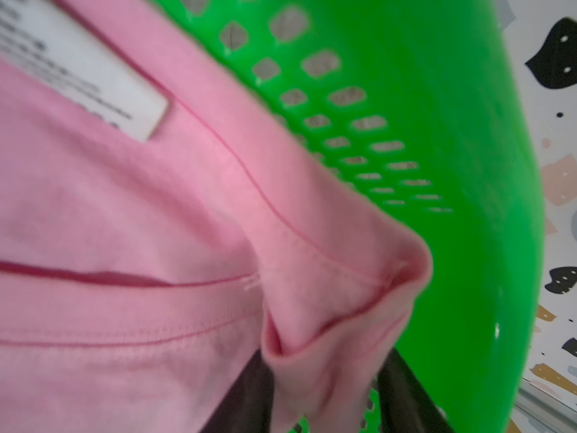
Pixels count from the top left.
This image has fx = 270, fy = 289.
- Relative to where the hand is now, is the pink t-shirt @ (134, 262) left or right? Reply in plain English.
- Left, no doubt.
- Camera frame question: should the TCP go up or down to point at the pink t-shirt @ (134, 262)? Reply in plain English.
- Shift up.
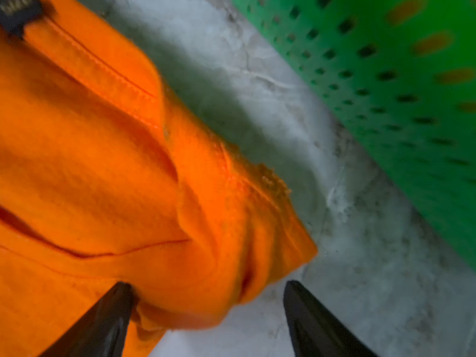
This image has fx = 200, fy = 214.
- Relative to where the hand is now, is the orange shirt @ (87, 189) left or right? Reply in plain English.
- Left, no doubt.
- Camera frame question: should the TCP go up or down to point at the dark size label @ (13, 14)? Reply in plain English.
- Shift up.
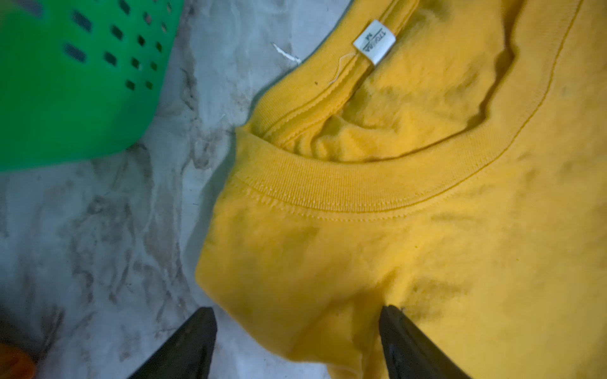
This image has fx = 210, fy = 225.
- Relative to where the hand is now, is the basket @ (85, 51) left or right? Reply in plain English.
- Left, no doubt.
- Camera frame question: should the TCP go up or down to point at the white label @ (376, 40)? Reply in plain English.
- Shift up.
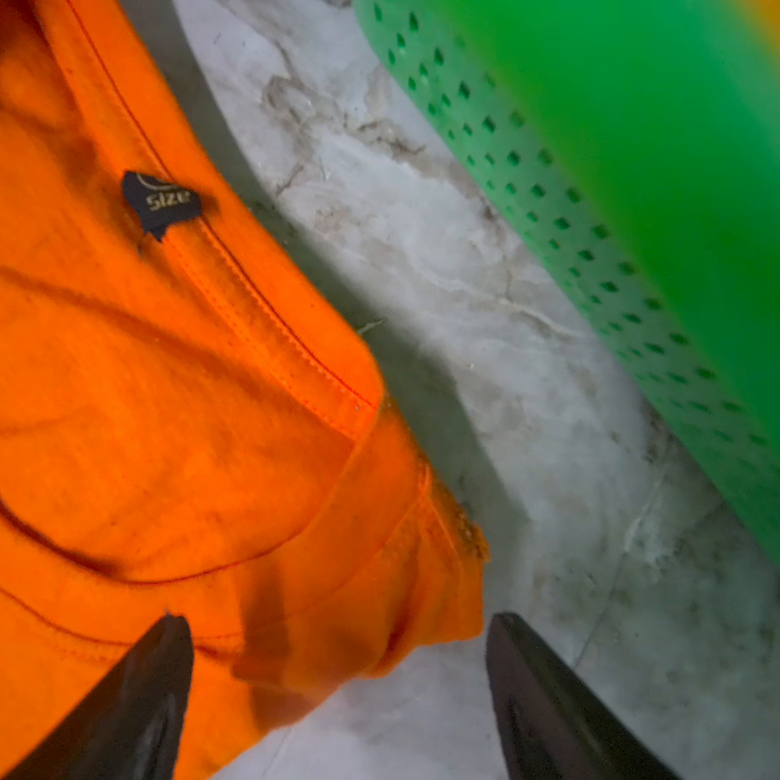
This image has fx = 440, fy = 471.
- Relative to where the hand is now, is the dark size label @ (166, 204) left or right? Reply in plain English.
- Left, no doubt.
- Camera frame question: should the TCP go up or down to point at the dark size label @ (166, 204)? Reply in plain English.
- Shift up.
